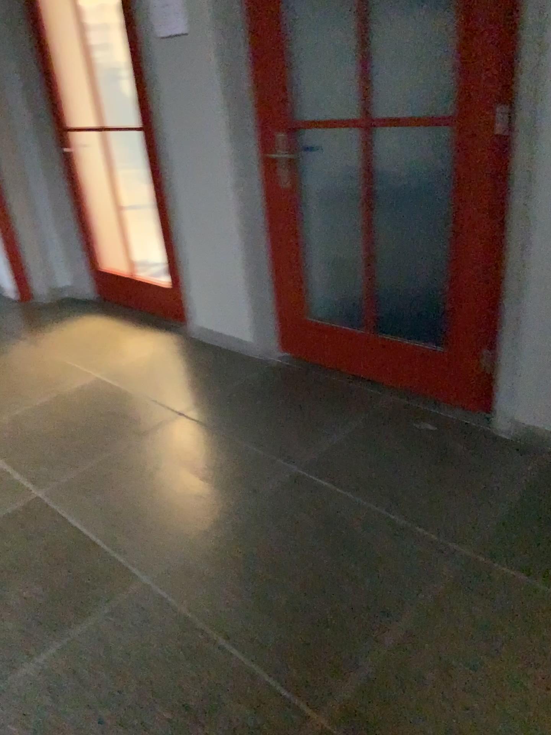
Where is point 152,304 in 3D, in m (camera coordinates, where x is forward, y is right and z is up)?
(3.79, -0.76, 0.34)

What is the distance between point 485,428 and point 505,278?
0.59 m

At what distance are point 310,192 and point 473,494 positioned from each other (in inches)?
71.7

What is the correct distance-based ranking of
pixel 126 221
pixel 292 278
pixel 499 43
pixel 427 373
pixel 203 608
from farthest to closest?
pixel 126 221, pixel 292 278, pixel 427 373, pixel 499 43, pixel 203 608

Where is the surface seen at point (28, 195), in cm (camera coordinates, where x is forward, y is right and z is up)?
(404, -162, 108)

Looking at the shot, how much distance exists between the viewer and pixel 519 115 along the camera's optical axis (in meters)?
1.93

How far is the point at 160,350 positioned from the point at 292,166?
1.27 m

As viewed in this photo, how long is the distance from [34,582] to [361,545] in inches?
39.9

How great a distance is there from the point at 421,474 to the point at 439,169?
1093 millimetres

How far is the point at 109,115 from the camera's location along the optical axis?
346 cm

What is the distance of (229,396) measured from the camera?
2832 millimetres

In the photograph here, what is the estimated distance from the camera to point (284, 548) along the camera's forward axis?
191cm

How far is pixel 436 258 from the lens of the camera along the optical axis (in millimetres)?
2369

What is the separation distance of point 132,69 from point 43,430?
1.84m

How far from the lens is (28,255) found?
418 centimetres

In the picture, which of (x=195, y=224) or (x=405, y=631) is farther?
(x=195, y=224)

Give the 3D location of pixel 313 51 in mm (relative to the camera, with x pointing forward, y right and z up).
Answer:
(2457, 155, 1235)

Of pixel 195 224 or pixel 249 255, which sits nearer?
pixel 249 255

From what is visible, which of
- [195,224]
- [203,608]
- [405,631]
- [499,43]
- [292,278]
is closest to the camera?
[405,631]

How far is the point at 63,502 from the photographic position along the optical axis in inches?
87.7

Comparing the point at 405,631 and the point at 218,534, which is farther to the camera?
the point at 218,534

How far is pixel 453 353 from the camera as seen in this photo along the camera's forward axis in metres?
2.43

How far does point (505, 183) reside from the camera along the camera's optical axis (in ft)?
6.84
